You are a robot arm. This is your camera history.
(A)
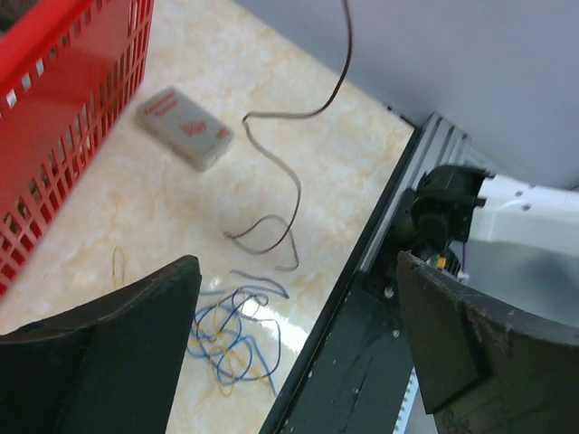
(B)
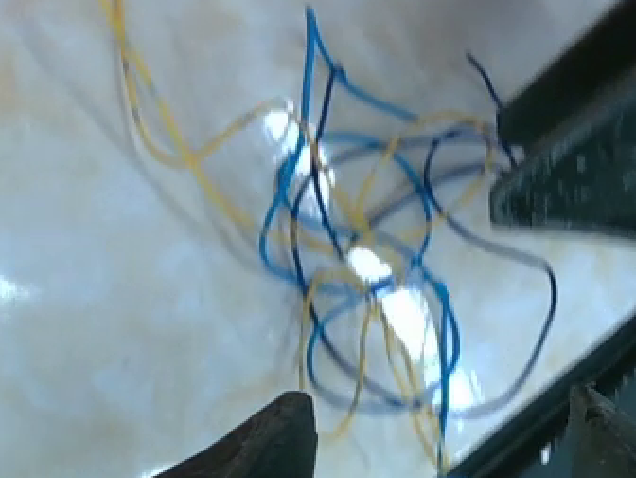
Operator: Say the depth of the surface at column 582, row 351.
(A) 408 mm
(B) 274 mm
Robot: B
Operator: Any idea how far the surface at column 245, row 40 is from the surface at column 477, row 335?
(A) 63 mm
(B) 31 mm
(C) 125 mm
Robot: C
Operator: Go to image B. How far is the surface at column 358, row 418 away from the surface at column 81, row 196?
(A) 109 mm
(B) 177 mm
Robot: A
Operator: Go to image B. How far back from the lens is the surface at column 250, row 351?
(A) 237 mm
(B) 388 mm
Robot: A
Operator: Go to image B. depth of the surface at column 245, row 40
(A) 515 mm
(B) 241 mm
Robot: B
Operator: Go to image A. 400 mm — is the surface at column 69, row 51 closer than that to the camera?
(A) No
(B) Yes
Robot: B
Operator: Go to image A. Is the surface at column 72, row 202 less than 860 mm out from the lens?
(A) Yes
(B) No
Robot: A
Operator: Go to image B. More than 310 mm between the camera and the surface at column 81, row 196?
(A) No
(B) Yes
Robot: A
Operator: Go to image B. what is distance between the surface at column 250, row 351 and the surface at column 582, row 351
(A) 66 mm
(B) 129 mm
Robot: B
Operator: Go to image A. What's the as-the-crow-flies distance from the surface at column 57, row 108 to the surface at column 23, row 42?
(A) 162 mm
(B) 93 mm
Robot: B
